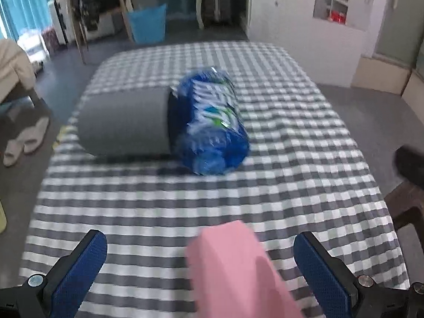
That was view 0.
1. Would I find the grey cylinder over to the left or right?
Left
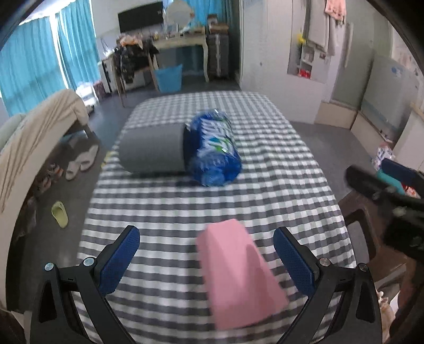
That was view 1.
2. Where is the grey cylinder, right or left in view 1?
Left
